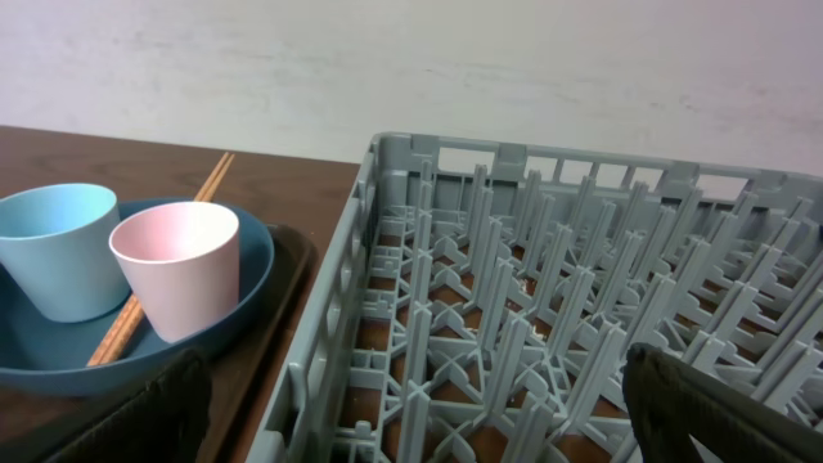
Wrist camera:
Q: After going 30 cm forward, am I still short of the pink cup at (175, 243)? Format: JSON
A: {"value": false}
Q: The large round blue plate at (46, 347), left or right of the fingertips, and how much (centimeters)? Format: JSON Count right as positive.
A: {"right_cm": -25.0}
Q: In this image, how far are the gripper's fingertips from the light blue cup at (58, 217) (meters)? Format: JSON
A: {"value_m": 0.342}
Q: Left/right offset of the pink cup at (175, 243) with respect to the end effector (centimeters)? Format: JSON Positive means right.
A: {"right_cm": -17.2}
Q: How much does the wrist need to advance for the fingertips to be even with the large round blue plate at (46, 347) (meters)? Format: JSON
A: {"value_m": 0.152}
